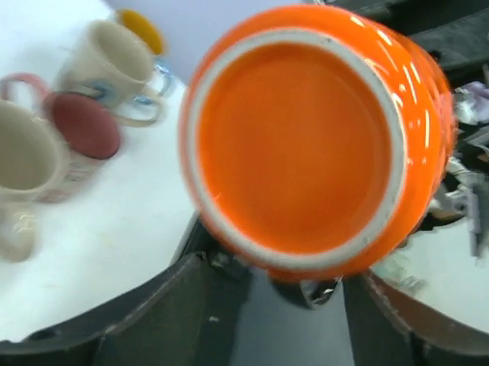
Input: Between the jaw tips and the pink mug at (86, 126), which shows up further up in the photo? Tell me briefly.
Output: In the photo, the pink mug at (86, 126) appears further up.
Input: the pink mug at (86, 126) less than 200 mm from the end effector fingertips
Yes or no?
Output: No
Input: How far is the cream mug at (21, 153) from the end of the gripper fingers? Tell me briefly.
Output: 350 mm from the fingertips.
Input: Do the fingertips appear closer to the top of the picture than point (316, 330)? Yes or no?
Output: Yes.
